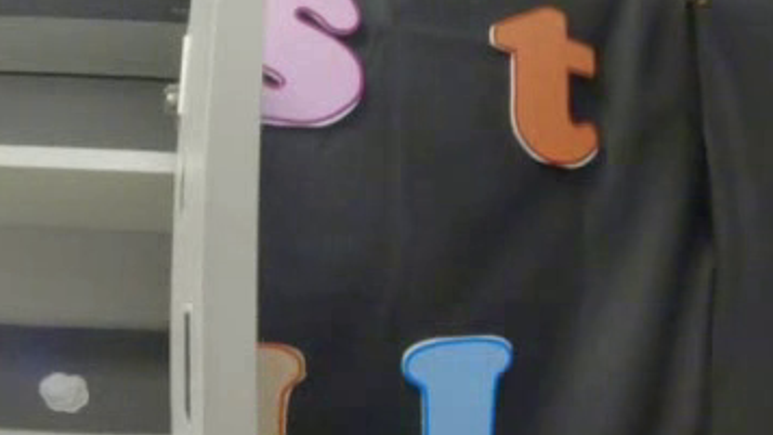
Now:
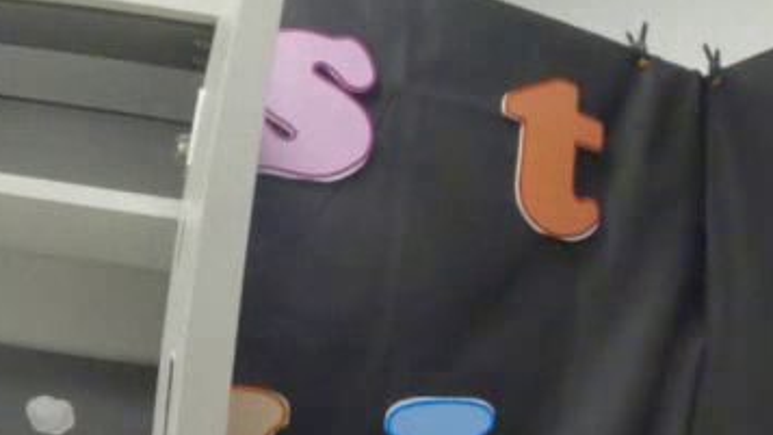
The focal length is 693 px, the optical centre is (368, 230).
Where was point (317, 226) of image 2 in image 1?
[315, 172]
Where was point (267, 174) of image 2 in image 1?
[264, 120]
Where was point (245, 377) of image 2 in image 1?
[262, 330]
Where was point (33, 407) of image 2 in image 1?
[46, 387]
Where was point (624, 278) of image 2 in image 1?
[628, 202]
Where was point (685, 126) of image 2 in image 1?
[675, 47]
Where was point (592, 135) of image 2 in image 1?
[583, 61]
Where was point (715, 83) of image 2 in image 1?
[701, 3]
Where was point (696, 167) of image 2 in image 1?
[690, 87]
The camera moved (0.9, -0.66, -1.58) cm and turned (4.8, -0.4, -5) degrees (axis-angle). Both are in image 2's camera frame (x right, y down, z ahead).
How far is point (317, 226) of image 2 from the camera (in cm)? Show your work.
Same point in image 1: (315, 172)
Lens distortion: too large to triangulate
Depth ≈ 85.8 cm
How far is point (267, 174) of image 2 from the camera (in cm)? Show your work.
Same point in image 1: (264, 120)
Lens distortion: too large to triangulate
Depth ≈ 82.9 cm
